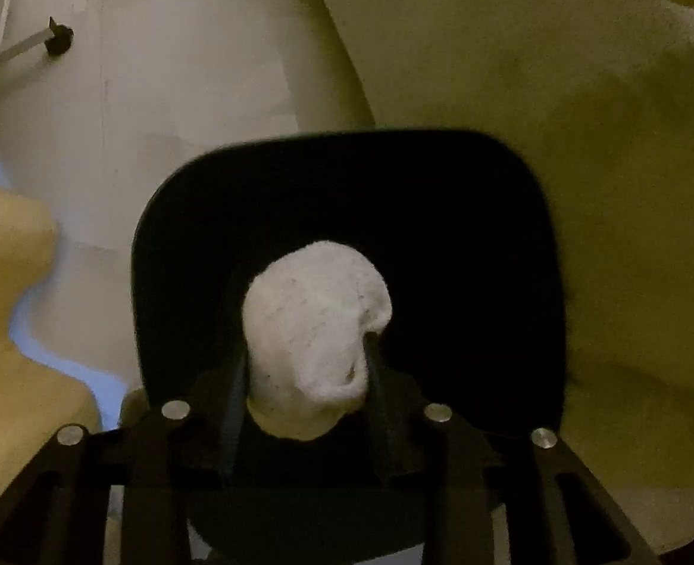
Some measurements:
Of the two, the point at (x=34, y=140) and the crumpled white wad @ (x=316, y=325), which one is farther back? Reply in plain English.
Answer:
The point at (x=34, y=140) lies farther out.
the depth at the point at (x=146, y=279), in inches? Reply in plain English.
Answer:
Its depth is about 5 inches.
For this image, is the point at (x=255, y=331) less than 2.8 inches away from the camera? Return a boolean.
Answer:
false
